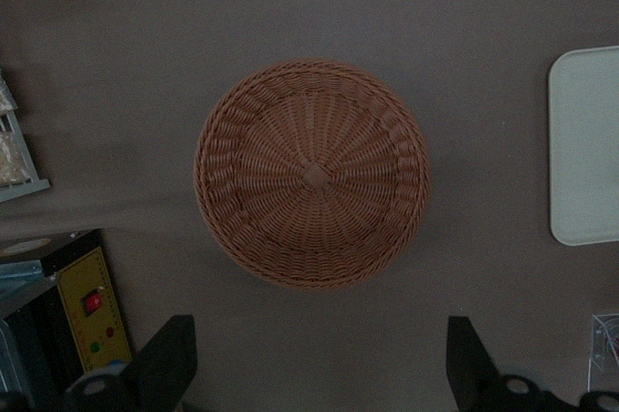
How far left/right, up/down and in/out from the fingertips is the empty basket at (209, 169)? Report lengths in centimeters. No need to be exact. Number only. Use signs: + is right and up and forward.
-17, 1, 38
